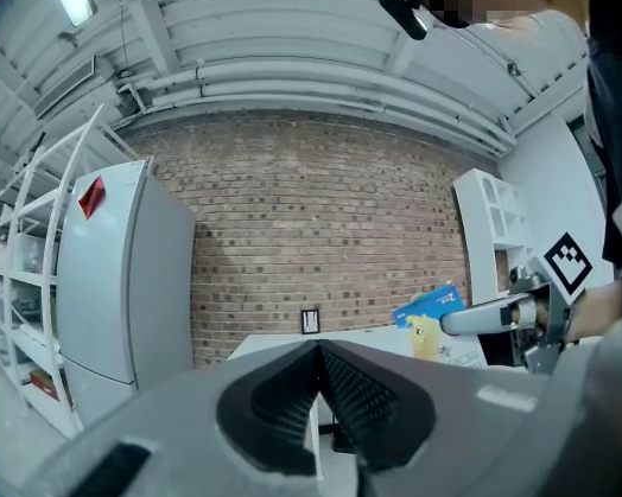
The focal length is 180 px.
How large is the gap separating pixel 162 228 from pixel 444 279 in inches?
74.33

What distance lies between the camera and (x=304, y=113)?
4.511ft

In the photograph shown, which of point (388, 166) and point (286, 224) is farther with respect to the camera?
point (388, 166)

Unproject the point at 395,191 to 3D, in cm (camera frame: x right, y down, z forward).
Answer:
(67.8, -46.1, 131.9)

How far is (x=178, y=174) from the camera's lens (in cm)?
113.8

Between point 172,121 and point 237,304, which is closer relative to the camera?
point 237,304

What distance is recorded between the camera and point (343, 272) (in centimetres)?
114.6

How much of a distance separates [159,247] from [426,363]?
3.184 feet

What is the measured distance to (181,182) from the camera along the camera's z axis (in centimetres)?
113.0

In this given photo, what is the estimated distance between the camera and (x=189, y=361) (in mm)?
821

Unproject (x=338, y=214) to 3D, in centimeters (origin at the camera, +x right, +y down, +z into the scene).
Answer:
(19.4, -24.1, 121.9)

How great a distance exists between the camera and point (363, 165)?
132.8cm

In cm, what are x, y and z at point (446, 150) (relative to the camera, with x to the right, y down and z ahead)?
(148.7, -110.0, 153.9)

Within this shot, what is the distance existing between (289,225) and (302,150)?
0.633 metres

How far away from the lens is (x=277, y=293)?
107.4 centimetres

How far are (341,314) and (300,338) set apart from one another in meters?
0.302

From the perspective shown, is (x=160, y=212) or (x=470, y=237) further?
(x=470, y=237)

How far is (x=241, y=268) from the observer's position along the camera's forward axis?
1076mm

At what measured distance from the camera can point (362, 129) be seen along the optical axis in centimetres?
141.1

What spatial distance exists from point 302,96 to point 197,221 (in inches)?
49.43

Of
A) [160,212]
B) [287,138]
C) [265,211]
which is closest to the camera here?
[160,212]

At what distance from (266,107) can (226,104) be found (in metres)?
0.371

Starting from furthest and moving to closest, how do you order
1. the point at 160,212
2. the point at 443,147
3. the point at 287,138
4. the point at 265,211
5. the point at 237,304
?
the point at 443,147 → the point at 287,138 → the point at 265,211 → the point at 237,304 → the point at 160,212
